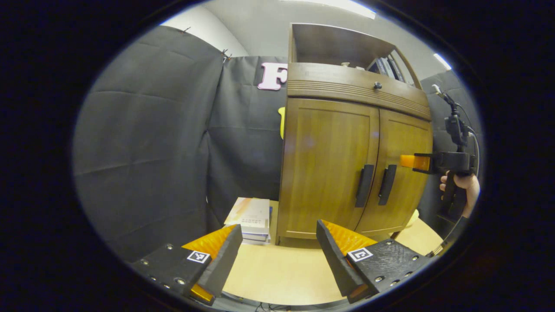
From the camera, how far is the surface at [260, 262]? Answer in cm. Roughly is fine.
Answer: 34cm.
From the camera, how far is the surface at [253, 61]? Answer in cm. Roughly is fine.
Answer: 89cm.
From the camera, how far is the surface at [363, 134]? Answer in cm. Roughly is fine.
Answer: 28cm.
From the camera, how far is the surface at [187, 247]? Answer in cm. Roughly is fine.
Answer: 7cm.
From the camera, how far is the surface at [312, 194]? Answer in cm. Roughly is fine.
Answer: 32cm.
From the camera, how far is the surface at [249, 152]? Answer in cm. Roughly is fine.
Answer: 95cm.
